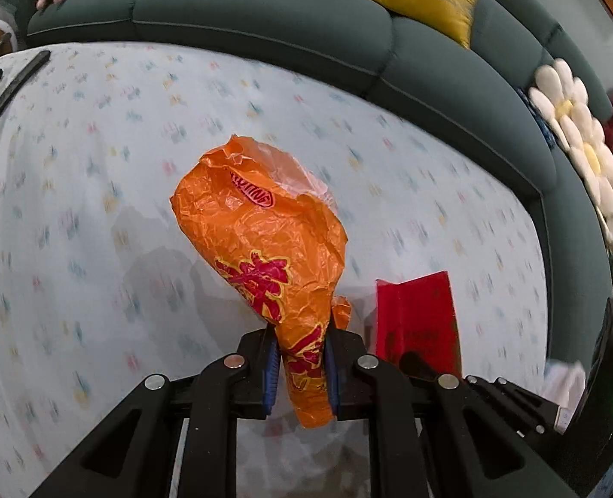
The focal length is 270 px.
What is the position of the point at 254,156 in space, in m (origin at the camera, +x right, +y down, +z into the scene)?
(-0.020, -0.036, 0.096)

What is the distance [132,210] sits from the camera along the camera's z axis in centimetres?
15.1

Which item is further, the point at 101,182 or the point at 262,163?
the point at 101,182

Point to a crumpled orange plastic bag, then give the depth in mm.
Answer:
(261, 238), 90 mm

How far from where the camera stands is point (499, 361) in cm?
19.7

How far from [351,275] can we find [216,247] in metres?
0.111

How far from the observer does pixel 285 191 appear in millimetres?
93

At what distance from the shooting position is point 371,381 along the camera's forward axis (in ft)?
0.235

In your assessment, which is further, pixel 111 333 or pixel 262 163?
pixel 111 333

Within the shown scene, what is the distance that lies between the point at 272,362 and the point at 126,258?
12.3 centimetres

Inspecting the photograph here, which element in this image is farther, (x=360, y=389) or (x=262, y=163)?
(x=262, y=163)

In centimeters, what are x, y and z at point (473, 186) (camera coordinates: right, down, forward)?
(19.7, -7.2, 26.0)

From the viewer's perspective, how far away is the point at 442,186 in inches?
9.47

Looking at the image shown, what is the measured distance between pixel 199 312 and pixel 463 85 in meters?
0.743

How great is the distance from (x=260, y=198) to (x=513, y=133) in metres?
0.812

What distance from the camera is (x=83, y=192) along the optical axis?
0.465 feet

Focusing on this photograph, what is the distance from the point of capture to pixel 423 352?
137mm

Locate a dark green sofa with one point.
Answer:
(256, 15)

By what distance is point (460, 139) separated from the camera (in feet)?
1.916
